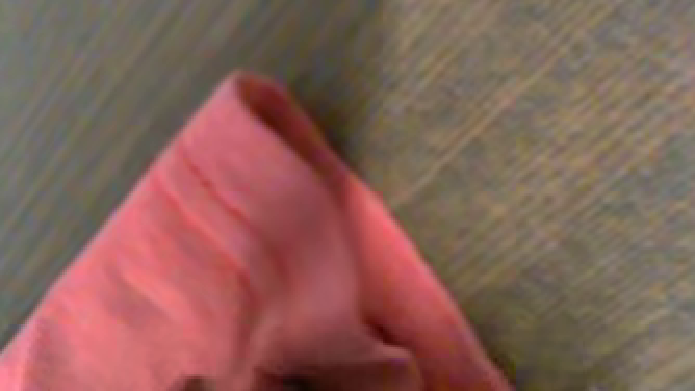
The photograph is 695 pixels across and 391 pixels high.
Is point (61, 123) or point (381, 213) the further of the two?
point (61, 123)

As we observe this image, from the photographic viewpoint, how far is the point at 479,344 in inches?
3.64

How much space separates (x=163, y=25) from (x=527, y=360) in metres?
0.077

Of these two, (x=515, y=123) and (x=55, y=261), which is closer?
(x=515, y=123)

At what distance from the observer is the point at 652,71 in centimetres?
8.3

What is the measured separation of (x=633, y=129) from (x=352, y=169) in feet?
0.117

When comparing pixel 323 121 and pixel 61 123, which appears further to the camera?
pixel 61 123

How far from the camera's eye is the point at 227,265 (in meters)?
0.102

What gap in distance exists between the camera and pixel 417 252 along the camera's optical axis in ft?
0.313

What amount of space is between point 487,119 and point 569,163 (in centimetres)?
1.1

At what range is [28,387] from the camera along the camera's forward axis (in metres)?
0.124

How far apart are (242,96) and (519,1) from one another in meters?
0.041

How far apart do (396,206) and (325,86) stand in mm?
21

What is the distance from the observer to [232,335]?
0.337 feet

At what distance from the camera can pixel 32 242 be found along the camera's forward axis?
5.06 inches

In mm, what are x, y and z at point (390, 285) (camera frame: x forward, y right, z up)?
(94, 5, -12)

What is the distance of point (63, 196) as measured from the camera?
124mm

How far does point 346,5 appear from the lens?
0.322ft

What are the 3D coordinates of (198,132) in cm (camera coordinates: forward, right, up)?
(10.3, -2.3, 1.0)

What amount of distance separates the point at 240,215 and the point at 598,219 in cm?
4.8

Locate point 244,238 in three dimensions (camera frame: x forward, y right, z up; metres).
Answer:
(0.101, -0.016, -0.006)
